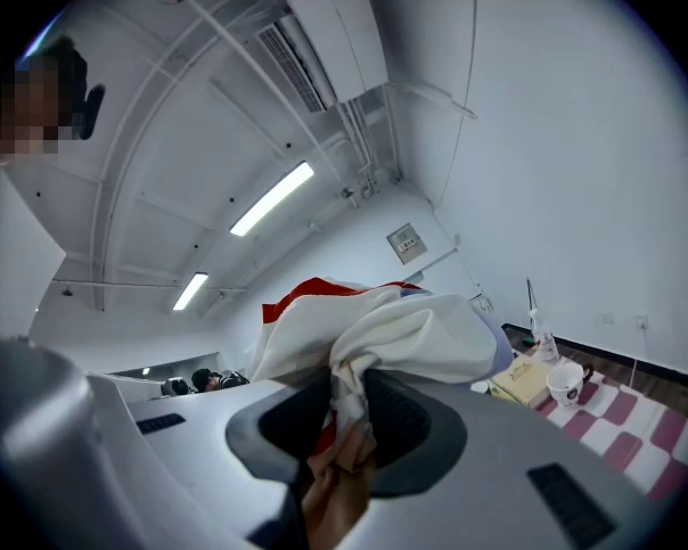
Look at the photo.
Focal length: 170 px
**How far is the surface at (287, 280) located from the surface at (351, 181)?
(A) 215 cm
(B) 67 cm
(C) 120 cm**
(A) 215 cm

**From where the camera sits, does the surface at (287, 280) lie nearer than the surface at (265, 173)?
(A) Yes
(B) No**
(B) No

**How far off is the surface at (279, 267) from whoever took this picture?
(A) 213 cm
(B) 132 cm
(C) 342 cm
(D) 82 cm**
(C) 342 cm

